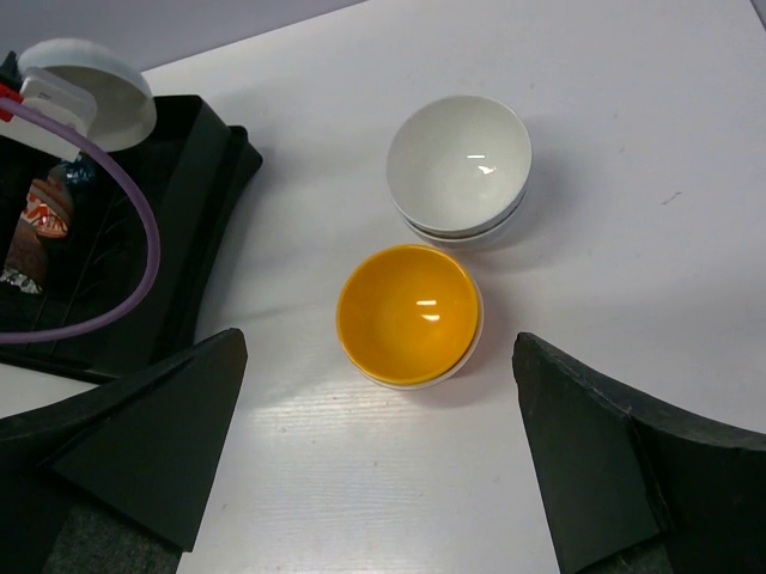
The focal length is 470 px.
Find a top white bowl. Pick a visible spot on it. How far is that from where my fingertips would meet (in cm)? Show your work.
Where the fingertips would meet: pixel (375, 343), depth: about 14.9 cm
Top white bowl: pixel (459, 166), depth: about 39.2 cm
Forward = object depth - fingertip depth = 39.2 - 14.9 = 24.3 cm
Right of the fingertips: about 6.1 cm
Down from the fingertips: about -11.7 cm
Straight-line distance = sqrt(forward^2 + right^2 + down^2) = sqrt(24.3^2 + 6.1^2 + (-11.7)^2) = 27.7 cm
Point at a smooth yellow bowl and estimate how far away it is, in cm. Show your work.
Position in the image: (408, 304)
Edges: (336, 315), (478, 315)
Apparent size = 478 - 336 = 142 px
Physical size: about 11.1 cm
Distance = focal length * physical size / apparent size = 470 * 11.1 / 142 = 36.7 cm
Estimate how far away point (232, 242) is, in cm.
52.2
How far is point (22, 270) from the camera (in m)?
0.474
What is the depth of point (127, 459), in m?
0.086
